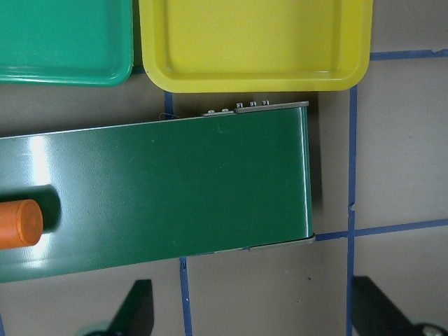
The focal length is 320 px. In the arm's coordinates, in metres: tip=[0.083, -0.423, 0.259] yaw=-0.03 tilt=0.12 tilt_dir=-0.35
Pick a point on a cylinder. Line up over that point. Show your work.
Cylinder: at (21, 216)
Spot straight below the gripper: (216, 198)
Offset right in the image ≈ -0.188 m
Offset up in the image ≈ -0.004 m
Image right, in the arm's axes = (cos(yaw), sin(yaw)) = (cos(-0.03), sin(-0.03)) = (1.000, -0.030)
Image up, in the arm's axes = (-sin(yaw), cos(yaw)) = (0.030, 1.000)
Move = offset right × image right + offset up × image up = -0.188 × (1.000, -0.030) + (-0.004) × (0.030, 1.000) = (-0.188, 0.002) m
New position = tip + move = (0.083, -0.423) + (-0.188, 0.002) = (-0.105, -0.421) m
Length of the move = √((-0.188)² + 0.002²) = 0.188 m
Lined up already (within 0.02 m)? 0.188 ≥ 0.02, so no
